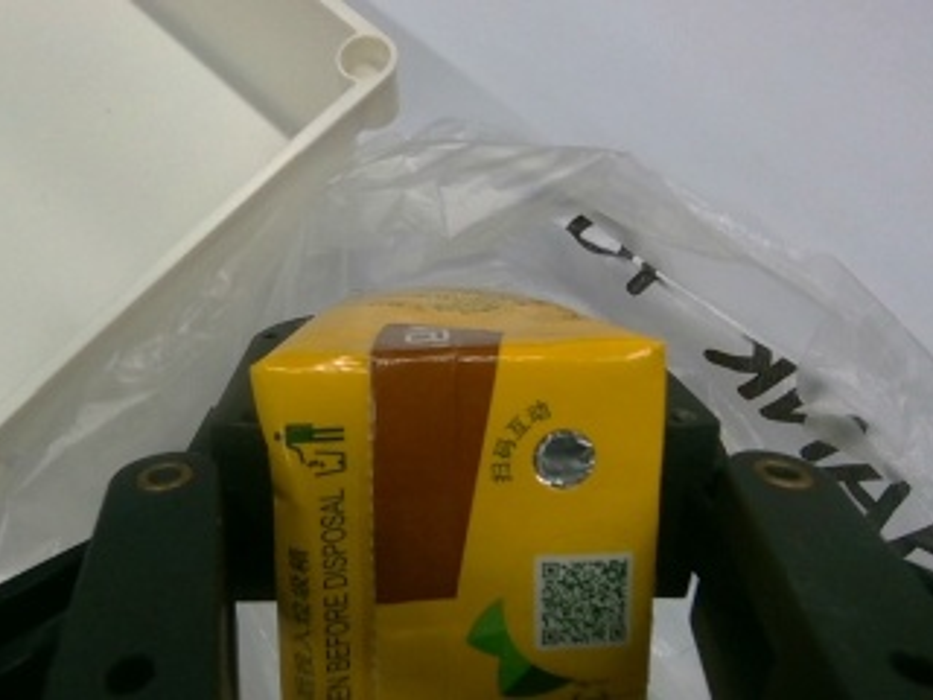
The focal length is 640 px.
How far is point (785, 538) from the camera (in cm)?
6.2
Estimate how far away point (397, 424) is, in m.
0.068
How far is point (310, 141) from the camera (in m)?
0.188
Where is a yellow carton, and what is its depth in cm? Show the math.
Pixel: (459, 406)
Edges: (275, 494), (657, 494)
Size in the image = 657 - 275 = 382 px
True size ≈ 4.3 cm
Depth = focal length × true size / size in the image = 640 × 4.3 / 382 = 7.2 cm
